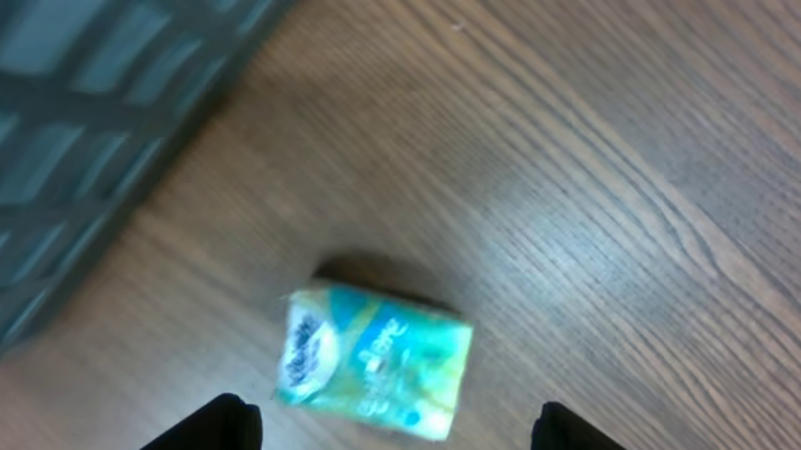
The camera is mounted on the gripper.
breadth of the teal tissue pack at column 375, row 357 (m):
0.073
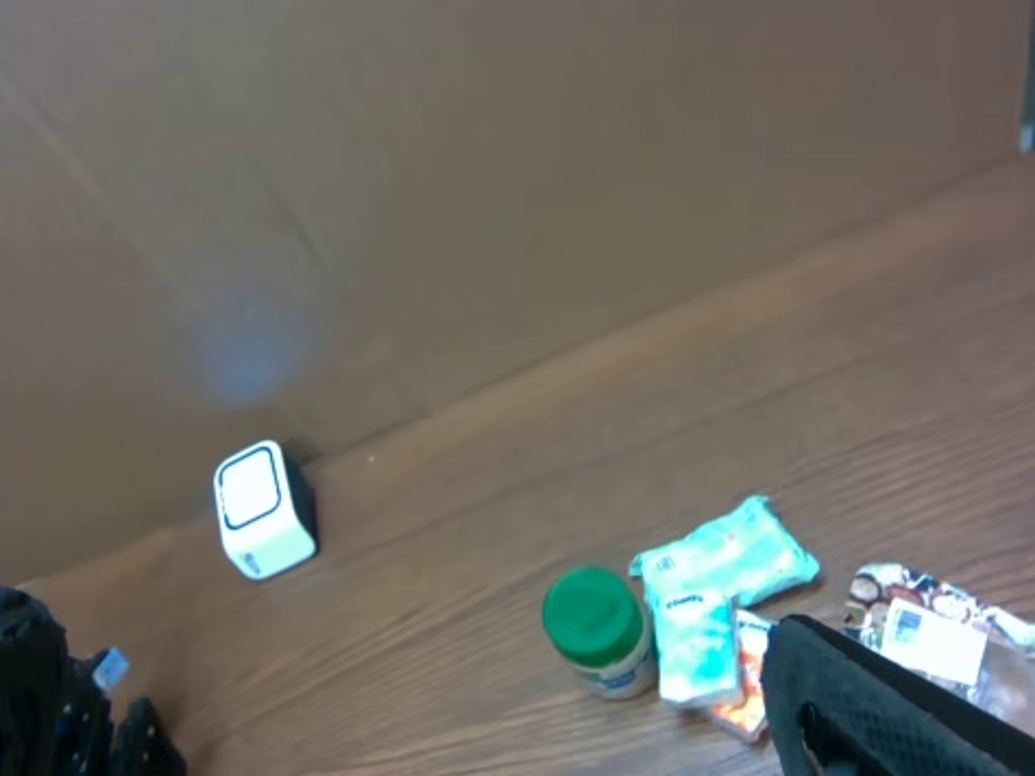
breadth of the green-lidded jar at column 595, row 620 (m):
0.062
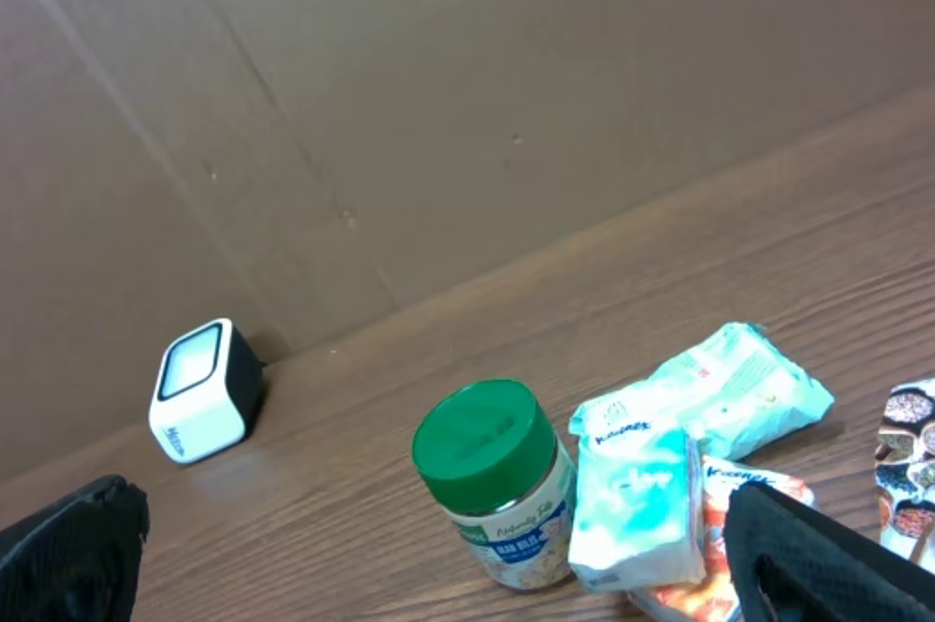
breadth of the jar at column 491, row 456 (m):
0.061
